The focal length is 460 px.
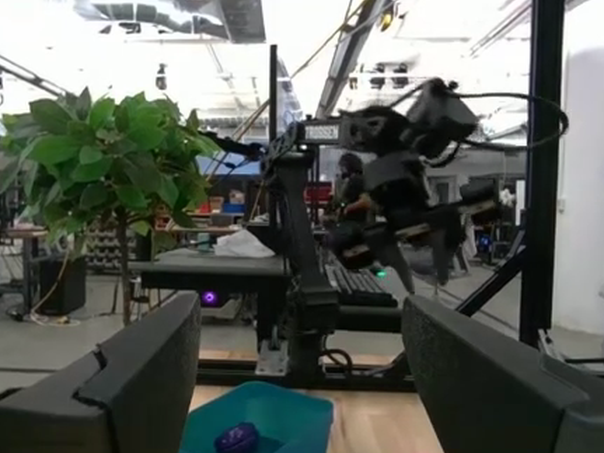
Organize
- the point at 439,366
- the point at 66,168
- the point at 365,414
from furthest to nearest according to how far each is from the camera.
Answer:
the point at 365,414, the point at 66,168, the point at 439,366

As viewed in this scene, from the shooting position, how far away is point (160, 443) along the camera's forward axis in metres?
0.07

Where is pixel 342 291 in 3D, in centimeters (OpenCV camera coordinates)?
(10.3, 16.9, 120.3)

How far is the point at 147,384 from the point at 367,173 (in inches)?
18.22

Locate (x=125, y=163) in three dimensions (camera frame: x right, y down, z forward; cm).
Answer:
(-17.7, -6.3, 44.0)

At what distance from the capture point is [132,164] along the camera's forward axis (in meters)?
0.44

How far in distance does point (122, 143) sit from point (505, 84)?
499.7cm

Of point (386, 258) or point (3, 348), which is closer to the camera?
point (386, 258)

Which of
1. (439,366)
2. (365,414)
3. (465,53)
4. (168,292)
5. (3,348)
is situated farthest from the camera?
(465,53)

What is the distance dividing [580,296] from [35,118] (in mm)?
4213

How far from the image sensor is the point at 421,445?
619mm

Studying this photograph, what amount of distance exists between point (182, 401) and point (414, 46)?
5267mm

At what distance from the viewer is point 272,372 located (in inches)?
31.83

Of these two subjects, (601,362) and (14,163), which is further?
(601,362)

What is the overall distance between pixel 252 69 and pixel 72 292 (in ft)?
9.60

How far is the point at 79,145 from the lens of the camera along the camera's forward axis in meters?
0.42

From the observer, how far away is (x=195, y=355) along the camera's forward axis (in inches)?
3.81

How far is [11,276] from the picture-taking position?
4.51 metres

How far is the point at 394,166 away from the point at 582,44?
408.6 centimetres

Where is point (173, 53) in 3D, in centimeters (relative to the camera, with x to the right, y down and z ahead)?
(-135.1, -179.8, 464.4)

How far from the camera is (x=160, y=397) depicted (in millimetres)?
74

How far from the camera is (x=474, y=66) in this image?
477.8 cm

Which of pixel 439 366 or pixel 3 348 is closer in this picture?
pixel 439 366
